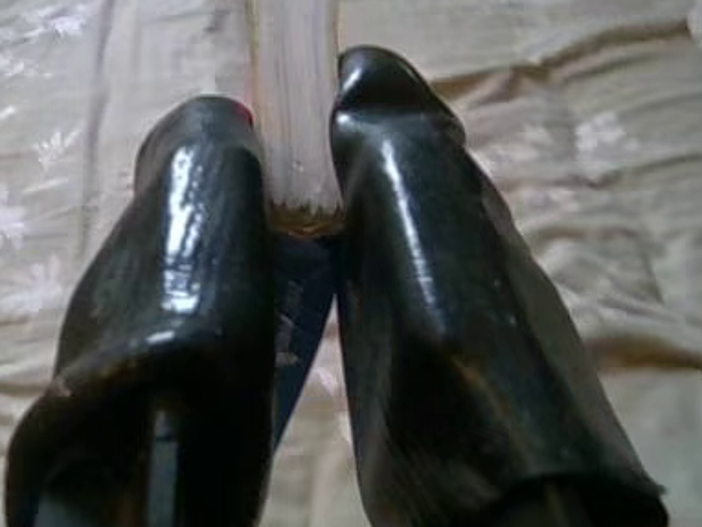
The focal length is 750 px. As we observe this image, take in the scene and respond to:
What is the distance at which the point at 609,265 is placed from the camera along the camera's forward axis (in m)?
0.57

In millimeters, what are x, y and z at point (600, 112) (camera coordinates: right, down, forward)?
(225, -138, 690)

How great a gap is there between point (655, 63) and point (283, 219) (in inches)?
28.77

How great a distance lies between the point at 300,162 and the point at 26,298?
0.56 m

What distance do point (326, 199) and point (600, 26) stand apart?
76.8cm

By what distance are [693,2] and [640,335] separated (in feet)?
1.42

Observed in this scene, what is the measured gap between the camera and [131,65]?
78.2cm

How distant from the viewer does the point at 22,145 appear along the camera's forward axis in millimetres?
706

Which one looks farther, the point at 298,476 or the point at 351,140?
the point at 298,476

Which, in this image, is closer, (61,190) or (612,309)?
(612,309)

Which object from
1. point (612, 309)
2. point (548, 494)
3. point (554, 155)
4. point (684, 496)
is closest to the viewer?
point (548, 494)

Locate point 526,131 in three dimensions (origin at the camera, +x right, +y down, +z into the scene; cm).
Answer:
(15.7, -12.0, 68.0)

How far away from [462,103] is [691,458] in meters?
0.37

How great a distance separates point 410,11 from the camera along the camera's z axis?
80.7 centimetres

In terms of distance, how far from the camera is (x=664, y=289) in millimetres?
557

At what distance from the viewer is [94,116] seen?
2.391ft

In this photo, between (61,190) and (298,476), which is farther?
(61,190)

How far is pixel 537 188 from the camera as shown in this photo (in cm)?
63.1

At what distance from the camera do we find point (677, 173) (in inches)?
24.90

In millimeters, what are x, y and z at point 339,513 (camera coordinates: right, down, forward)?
(-9, 150, 453)

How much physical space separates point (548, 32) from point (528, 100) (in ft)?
0.36

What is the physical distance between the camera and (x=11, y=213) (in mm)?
645

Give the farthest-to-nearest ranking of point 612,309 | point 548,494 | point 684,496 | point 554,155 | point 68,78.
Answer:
point 68,78
point 554,155
point 612,309
point 684,496
point 548,494
